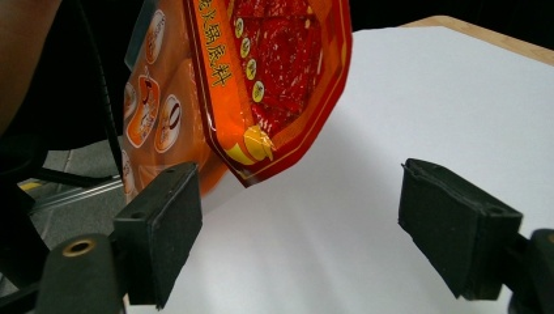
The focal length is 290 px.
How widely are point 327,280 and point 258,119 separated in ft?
0.426

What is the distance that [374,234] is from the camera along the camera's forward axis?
0.216 m

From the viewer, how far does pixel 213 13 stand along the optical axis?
0.150m

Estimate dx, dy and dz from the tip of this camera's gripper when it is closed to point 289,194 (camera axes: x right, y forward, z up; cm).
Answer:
(0.3, 14.4, -2.7)

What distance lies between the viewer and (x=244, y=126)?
0.131 meters

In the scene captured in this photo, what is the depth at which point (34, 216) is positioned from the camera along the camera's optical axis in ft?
3.902

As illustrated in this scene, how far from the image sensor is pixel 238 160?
0.438ft

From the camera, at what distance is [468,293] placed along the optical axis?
0.072 meters

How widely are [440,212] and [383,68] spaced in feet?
1.168

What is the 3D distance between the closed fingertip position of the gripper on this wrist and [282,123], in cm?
2.4

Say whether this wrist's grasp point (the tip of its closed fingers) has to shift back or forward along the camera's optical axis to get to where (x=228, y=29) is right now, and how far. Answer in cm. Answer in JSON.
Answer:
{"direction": "forward", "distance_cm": 3.1}

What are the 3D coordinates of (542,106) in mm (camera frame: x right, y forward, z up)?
(275, 292, 52)

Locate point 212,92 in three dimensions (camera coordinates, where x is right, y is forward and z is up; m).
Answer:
(-0.032, 0.141, 0.032)

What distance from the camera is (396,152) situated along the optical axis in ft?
0.902

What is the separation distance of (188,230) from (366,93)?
0.318 metres

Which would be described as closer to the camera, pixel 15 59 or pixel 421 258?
pixel 421 258

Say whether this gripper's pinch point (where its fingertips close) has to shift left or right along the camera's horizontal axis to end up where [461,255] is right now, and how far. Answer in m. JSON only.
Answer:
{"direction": "right", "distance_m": 0.039}

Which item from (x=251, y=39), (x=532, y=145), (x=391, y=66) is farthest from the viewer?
(x=391, y=66)

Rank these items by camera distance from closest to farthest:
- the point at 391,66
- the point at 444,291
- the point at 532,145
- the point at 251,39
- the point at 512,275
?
the point at 512,275 < the point at 251,39 < the point at 444,291 < the point at 532,145 < the point at 391,66

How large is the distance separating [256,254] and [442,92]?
285 mm

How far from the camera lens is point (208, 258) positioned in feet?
0.727

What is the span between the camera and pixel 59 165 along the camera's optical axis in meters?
1.426

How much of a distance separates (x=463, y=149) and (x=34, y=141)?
1.647 feet

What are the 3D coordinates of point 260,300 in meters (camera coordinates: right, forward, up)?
(-0.011, 0.193, -0.098)

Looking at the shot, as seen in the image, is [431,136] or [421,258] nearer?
[421,258]

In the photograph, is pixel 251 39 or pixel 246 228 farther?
pixel 246 228

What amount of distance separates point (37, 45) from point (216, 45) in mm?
234
